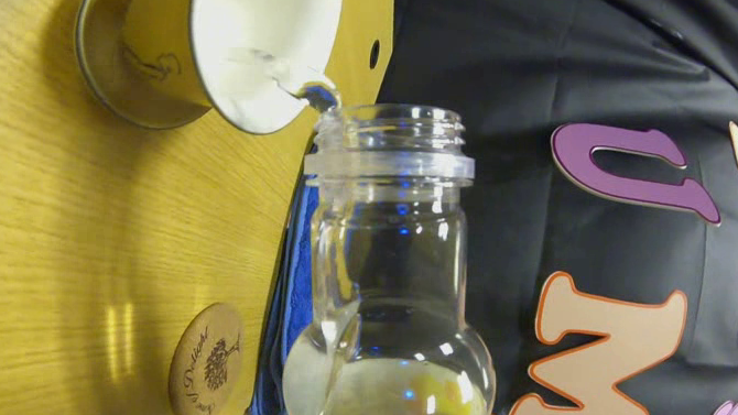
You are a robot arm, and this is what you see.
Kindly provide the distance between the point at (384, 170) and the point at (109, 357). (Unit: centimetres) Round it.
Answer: 18 cm
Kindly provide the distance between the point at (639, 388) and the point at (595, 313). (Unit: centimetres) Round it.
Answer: 19 cm
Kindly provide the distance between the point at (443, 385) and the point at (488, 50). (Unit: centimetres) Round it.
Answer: 62 cm
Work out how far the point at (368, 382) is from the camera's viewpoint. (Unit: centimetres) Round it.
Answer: 8 cm
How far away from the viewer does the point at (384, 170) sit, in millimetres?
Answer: 79 mm
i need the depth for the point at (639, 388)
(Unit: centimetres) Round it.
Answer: 38 cm
